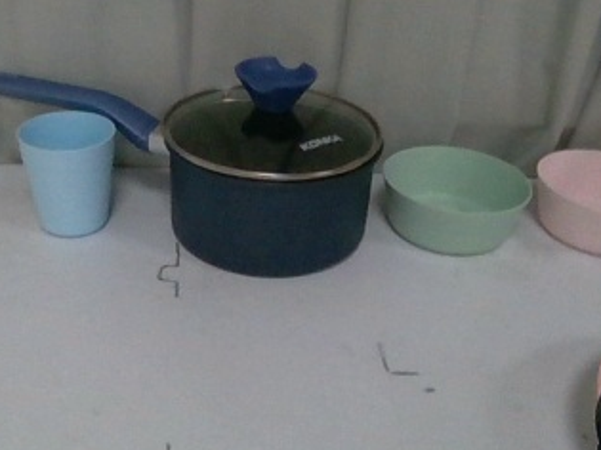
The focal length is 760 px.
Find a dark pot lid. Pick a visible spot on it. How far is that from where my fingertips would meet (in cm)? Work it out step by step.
Where the fingertips would meet: at (268, 383), depth ~ 10.2 cm
Dark pot lid: at (216, 130), depth ~ 57.7 cm
Ahead = object depth - fingertip depth = 57.7 - 10.2 = 47.5 cm
Right of the fingertips ~ 0.3 cm
Down from the fingertips ~ -9.1 cm
Straight-line distance = sqrt(ahead**2 + right**2 + down**2) = sqrt(47.5**2 + 0.3**2 + (-9.1)**2) = 48.4 cm
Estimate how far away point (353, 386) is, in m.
0.48
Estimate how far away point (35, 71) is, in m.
0.66
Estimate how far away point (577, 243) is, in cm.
62.5
